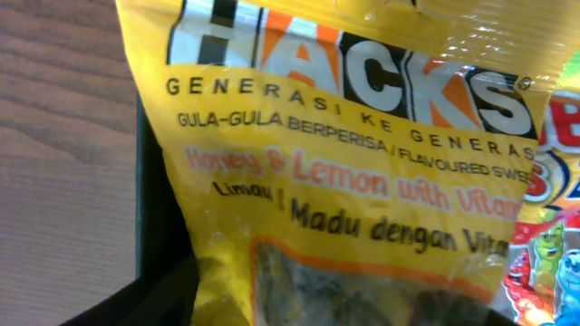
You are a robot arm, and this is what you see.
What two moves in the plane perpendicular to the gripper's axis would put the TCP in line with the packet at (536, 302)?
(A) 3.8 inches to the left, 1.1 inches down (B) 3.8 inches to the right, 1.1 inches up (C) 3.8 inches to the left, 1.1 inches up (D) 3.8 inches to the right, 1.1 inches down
D
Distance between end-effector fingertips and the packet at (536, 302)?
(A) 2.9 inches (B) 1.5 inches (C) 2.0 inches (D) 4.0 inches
D
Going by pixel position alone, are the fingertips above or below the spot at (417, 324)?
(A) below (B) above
B
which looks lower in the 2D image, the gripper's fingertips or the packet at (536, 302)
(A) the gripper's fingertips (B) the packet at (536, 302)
B
